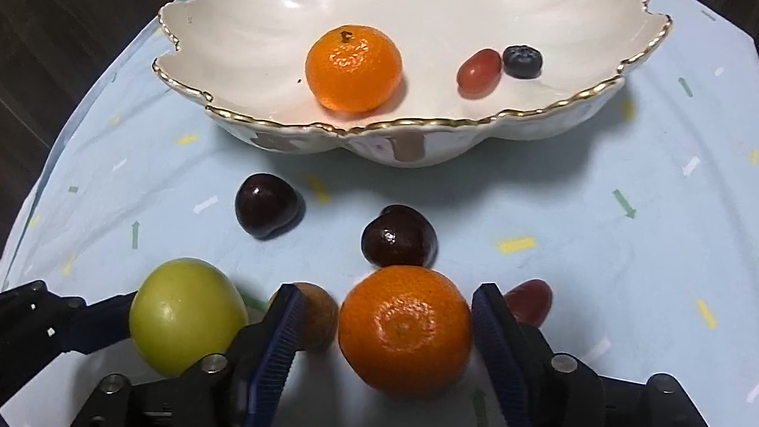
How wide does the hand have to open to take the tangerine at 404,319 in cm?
4.2 centimetres.

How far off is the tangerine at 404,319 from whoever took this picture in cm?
10.6 centimetres.

